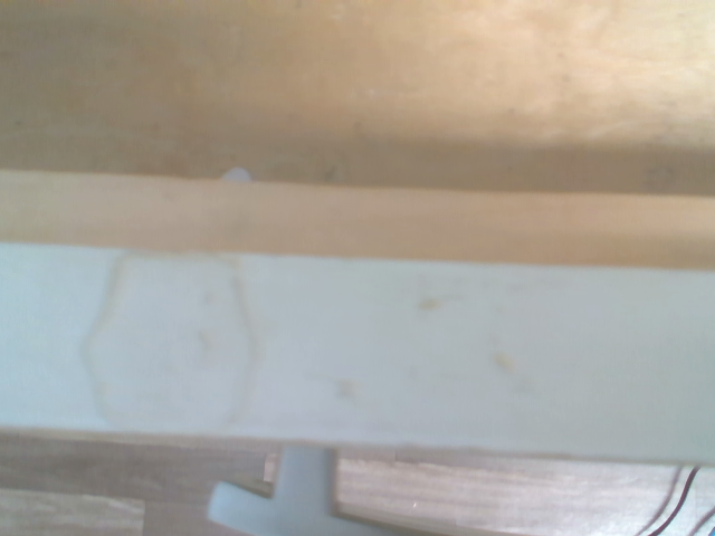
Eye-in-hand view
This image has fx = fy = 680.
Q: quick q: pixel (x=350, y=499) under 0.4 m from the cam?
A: No.
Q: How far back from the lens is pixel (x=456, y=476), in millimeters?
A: 872 mm.
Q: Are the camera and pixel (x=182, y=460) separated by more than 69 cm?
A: Yes.
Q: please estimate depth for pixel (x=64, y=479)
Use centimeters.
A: 89.4 cm.
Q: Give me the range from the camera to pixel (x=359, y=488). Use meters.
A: 0.875 m.
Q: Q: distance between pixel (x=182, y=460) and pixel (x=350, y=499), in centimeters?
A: 22.4 cm.
